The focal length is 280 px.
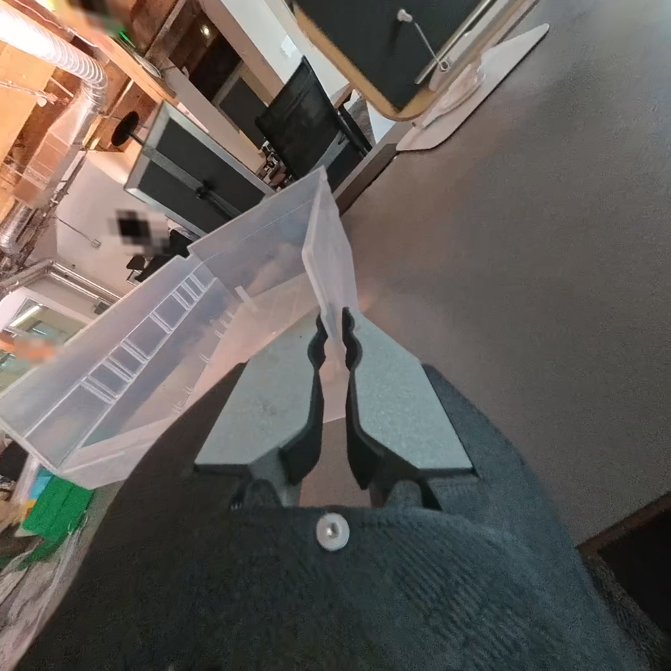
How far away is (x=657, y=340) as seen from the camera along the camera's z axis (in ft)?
0.50

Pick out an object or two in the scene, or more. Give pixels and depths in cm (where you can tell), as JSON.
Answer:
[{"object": "clear plastic container", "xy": [174, 345]}, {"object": "dark table", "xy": [508, 254], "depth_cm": 25.0}, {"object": "grey mat", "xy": [471, 91], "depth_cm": 46.0}]

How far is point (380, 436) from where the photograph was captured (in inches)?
2.79

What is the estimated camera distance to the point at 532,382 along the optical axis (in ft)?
0.60

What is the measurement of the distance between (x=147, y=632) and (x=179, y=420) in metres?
0.04

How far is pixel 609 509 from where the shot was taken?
0.13 metres

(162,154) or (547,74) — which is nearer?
(547,74)

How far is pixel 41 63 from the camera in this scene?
3.37m

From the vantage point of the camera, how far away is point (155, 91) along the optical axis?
12.121ft

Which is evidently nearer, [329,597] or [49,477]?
[329,597]

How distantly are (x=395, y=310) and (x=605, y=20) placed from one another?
1.397 ft

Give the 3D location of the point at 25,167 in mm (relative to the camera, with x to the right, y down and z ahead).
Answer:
(-4649, -2512, 4220)

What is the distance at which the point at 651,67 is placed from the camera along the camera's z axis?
252 mm

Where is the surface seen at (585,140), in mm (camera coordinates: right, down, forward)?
(230, -179, 259)

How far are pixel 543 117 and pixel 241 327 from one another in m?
0.42

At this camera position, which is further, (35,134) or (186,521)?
(35,134)

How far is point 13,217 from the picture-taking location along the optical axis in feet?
13.80

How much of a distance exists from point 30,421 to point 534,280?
1.142ft
